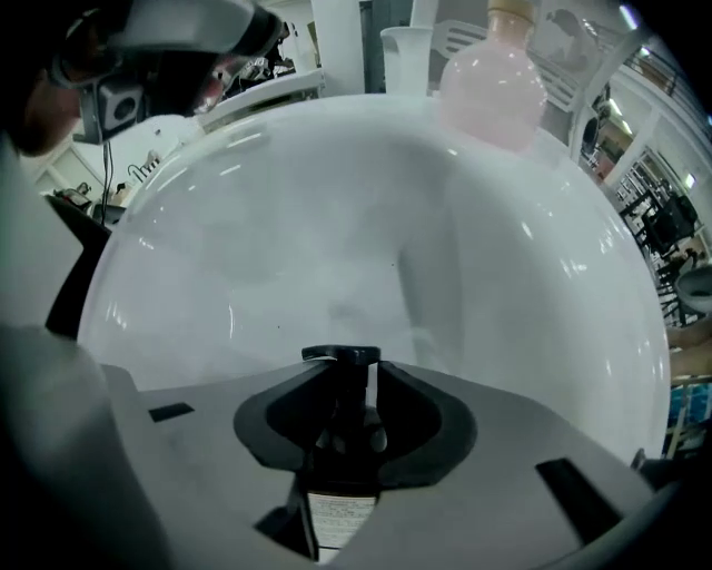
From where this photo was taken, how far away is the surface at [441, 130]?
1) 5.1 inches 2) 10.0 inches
1
